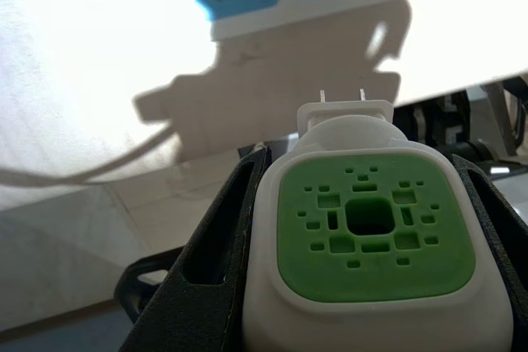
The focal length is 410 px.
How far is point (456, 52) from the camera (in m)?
0.218
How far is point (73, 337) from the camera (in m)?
1.169
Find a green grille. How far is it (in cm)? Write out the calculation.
Pixel: (374, 245)
Endpoints: (277, 231), (464, 224)
Apparent span = √((464 - 277)² + (231 - 224)²) = 187 px
Real span ≈ 3.6 cm
Depth = focal length × real span / apparent span = 410 × 3.6 / 187 = 7.9 cm
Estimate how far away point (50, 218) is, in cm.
107.3
